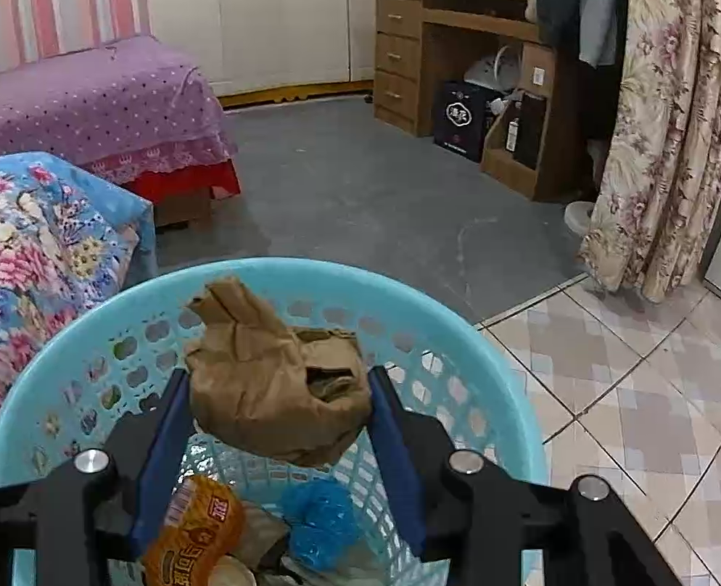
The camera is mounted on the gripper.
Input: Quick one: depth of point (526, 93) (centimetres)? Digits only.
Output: 141.8
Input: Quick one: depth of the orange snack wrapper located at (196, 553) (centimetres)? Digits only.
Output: 28.6
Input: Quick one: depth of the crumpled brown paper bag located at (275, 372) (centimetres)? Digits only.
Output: 10.0
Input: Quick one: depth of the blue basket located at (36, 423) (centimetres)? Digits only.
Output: 17.1
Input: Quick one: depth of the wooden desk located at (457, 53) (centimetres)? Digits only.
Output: 179.9
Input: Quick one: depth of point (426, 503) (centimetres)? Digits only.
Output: 7.3
